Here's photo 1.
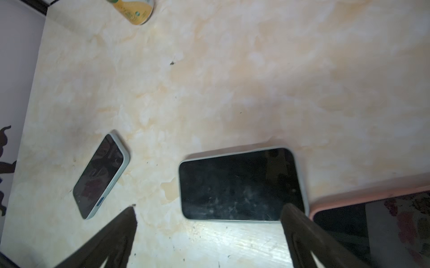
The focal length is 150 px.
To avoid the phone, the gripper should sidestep right.
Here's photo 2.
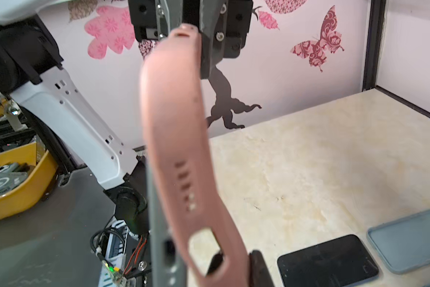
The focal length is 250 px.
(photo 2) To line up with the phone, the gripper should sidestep right.
